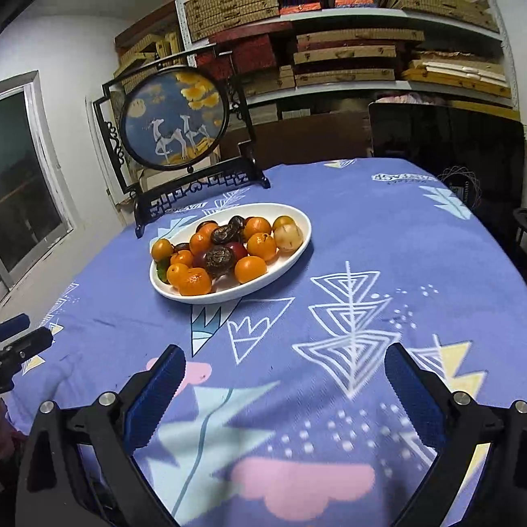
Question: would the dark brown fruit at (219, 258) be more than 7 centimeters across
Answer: no

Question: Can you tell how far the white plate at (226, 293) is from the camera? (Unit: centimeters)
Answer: 27

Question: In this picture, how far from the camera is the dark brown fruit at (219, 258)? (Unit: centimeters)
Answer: 30

